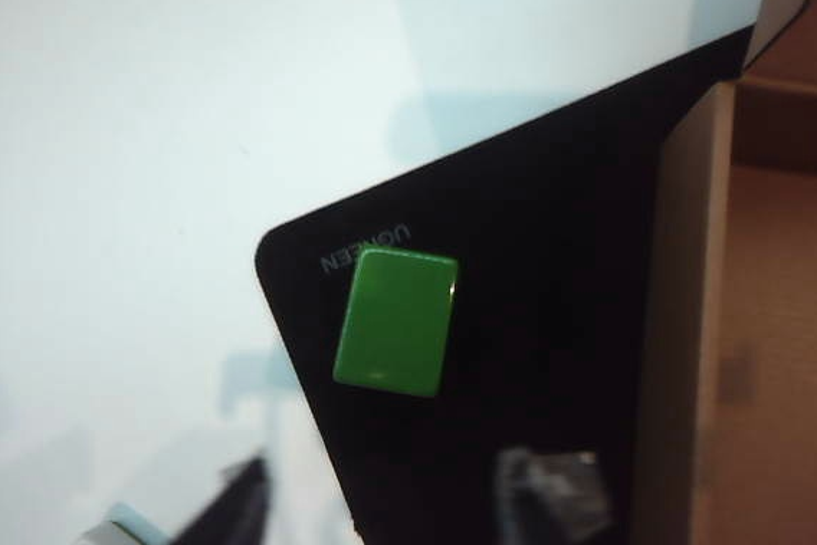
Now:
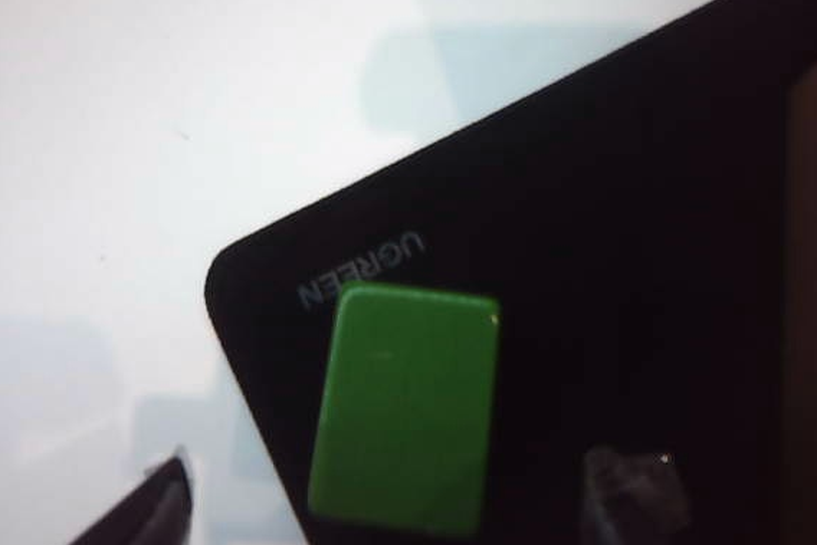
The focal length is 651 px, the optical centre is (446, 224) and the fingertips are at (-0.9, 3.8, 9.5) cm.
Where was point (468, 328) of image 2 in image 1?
[438, 276]
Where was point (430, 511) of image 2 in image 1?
[408, 380]
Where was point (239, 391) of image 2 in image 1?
[275, 324]
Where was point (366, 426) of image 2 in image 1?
[372, 330]
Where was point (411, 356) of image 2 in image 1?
[402, 290]
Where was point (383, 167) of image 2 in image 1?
[384, 181]
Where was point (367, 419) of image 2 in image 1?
[373, 326]
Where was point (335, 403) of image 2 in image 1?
[354, 315]
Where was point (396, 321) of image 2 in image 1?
[395, 268]
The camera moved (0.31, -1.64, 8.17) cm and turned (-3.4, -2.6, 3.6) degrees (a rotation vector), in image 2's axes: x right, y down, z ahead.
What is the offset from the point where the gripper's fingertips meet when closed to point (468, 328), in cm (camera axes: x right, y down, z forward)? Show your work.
Match in image 1: (438, 276)
Lens distortion: small
Without the rotation = (438, 276) rotated by (3.4, 2.6, -3.6) degrees = (470, 237)
Parallax in y = 237 − 328 = -91 px
Pixels from centre = 237 − 224 = 13 px
Depth = (focal length × move down − pixels from centre × move ahead) / parallax = (651 × (-1.64) − 13 × 8.17) / (-91) = (-1067.64 − 106.21) / (-91) = -1173.85 / (-91) = 12.9 cm
Right of the camera = (x − centre x) × depth / focal length = (468 − 446) × 12.9 / 651 = 0.4 cm
Down from the camera = (y − centre y) × depth / focal length = (328 − 224) × 12.9 / 651 = 2.1 cm
From the fingertips = (right, down, depth) − fingertips = (0.4, 2.1, 12.9) − (-0.9, 3.8, 9.5) = (1.3, -1.7, 3.4) cm
Between the fingers? no
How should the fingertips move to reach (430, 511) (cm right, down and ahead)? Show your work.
Match in image 1: (408, 380)
Lens distortion: small
Without the rotation = (408, 380) rotated by (3.4, 2.6, -3.6) degrees = (446, 341)
Parallax in y = 341 − 511 = -170 px
Pixels from centre = 341 − 224 = 117 px
Depth = (focal length × move down − pixels from centre × move ahead) / parallax = (651 × (-1.64) − 117 × 8.17) / (-170) = (-1067.64 − 955.89) / (-170) = -2023.53 / (-170) = 11.9 cm
Right of the camera = (x − centre x) × depth / focal length = (430 − 446) × 11.9 / 651 = -0.3 cm
Down from the camera = (y − centre y) × depth / focal length = (511 − 224) × 11.9 / 651 = 5.2 cm
From the fingertips = (right, down, depth) − fingertips = (-0.3, 5.2, 11.9) − (-0.9, 3.8, 9.5) = (0.6, 1.4, 2.4) cm
Between the fingers? no
